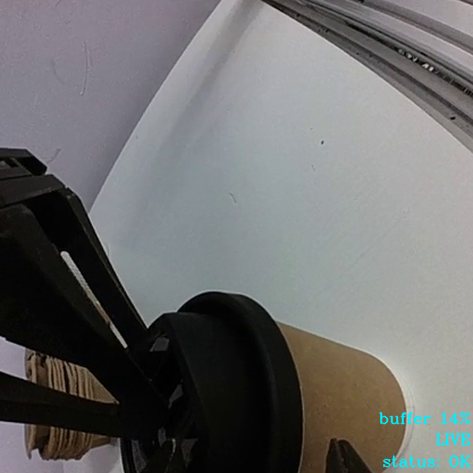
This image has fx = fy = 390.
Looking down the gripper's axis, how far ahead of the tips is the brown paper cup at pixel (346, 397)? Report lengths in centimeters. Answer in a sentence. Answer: Depth-wise, along the approach, the brown paper cup at pixel (346, 397) lies in front of the fingers by 3.0 cm.
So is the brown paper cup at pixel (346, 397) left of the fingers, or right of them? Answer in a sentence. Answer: The brown paper cup at pixel (346, 397) is positioned to the gripper's right.
